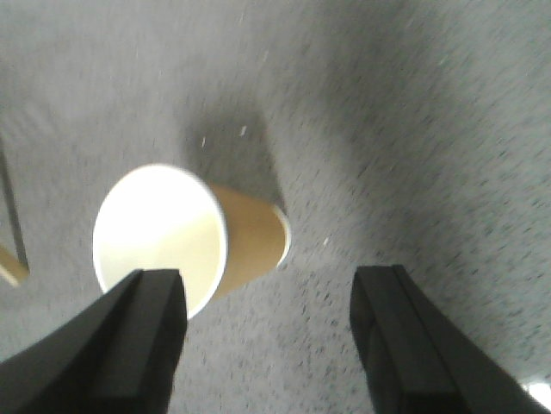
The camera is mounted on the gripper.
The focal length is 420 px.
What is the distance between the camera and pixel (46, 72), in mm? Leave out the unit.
476

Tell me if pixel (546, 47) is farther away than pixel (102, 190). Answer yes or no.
No

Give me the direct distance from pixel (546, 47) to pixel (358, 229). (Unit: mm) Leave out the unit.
170

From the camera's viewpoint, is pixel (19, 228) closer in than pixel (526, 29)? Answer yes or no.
No

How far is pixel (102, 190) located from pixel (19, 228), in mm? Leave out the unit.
123

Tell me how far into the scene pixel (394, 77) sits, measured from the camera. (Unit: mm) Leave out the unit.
314

